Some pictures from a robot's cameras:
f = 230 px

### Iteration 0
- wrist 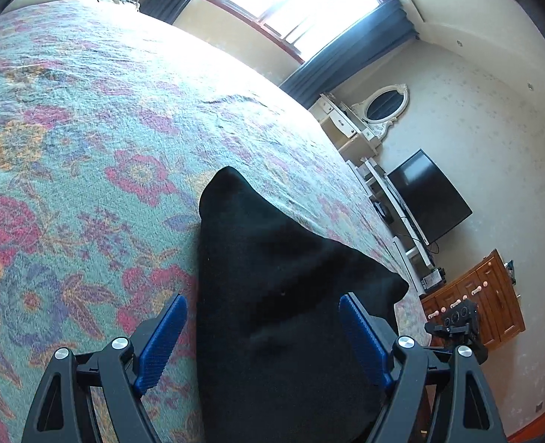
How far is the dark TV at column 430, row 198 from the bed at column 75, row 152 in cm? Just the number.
225.6
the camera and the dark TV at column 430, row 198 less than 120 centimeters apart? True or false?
False.
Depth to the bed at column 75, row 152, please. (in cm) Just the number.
14.7

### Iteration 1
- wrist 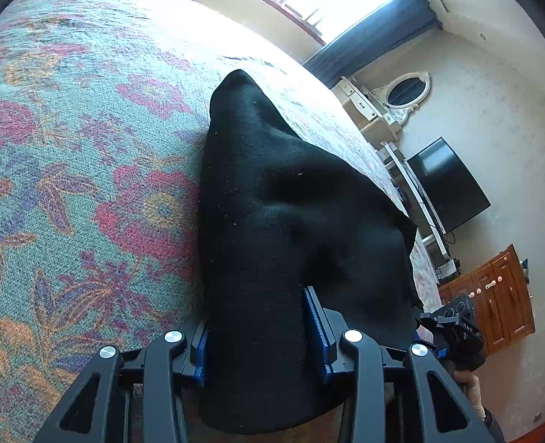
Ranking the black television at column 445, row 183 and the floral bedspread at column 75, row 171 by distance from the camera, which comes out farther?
black television
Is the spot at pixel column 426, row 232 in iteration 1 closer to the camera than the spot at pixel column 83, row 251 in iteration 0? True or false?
False.
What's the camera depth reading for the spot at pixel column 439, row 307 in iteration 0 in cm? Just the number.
126.8
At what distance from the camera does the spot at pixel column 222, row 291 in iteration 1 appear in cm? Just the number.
9.3
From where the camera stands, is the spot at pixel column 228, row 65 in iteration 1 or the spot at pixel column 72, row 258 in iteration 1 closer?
spot at pixel column 72, row 258 in iteration 1
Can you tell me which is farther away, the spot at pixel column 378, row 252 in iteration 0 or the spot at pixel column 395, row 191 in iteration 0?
spot at pixel column 395, row 191 in iteration 0
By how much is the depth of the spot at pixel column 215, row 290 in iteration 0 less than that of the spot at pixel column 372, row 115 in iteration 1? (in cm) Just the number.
198.1
